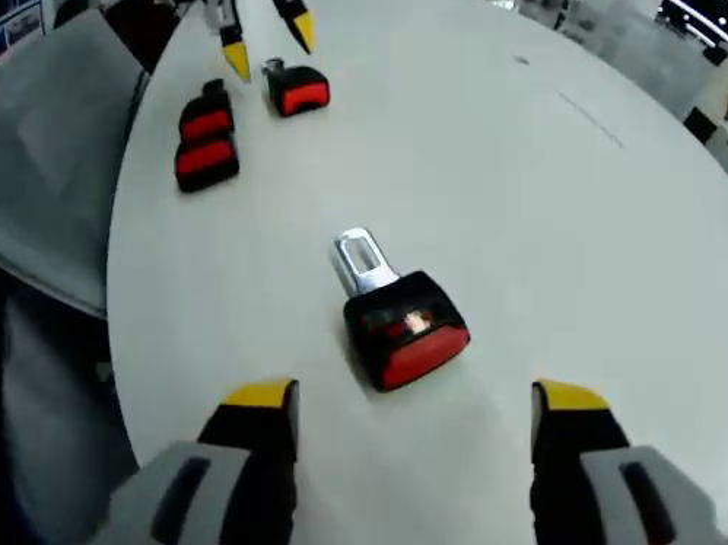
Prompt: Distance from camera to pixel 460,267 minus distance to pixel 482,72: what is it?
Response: Approximately -16.4 centimetres

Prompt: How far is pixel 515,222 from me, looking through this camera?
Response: Approximately 20.6 centimetres

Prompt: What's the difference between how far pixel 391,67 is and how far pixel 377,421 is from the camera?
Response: Approximately 18.9 centimetres

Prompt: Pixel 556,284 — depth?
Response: Approximately 18.1 centimetres

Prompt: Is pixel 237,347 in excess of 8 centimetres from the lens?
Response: Yes

